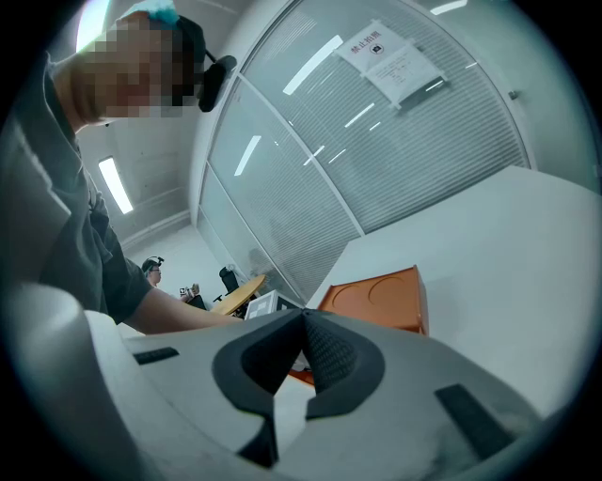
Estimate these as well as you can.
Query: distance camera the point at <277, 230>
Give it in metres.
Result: ~1.34 meters
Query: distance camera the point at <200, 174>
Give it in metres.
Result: ~1.73 meters
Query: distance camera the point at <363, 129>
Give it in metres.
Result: ~0.60 meters
